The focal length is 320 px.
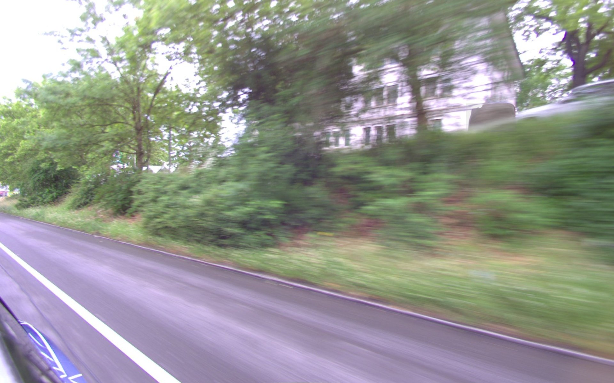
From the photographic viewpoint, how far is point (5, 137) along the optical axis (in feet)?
115

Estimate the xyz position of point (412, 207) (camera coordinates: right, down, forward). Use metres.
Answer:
(2.27, 0.35, 6.62)

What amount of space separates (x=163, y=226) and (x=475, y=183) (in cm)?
950

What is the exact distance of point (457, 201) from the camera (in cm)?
720

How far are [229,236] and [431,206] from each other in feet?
18.1

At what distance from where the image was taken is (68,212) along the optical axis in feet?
76.8

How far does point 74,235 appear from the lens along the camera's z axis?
14.5 metres

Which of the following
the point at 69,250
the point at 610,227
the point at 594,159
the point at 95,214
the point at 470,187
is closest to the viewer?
the point at 610,227

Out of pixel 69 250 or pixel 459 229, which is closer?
pixel 459 229

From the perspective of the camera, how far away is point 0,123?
3188 cm

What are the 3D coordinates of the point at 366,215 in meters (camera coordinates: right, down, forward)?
(1.50, 0.58, 7.50)

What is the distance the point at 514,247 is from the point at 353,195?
4349 mm

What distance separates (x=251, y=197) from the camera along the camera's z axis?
832 cm

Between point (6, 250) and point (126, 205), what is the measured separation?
8.29 metres

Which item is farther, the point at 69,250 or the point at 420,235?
the point at 69,250

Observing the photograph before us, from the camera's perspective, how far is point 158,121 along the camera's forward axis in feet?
81.9

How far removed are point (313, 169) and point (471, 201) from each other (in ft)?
21.1

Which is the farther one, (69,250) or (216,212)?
(69,250)

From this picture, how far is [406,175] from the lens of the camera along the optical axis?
6281 mm

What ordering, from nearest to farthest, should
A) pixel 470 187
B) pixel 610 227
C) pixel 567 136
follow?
1. pixel 610 227
2. pixel 470 187
3. pixel 567 136

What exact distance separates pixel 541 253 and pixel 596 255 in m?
0.69

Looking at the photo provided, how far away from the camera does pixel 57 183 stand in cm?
3097

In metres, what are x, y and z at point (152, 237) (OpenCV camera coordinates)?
(-5.21, 1.58, 11.06)
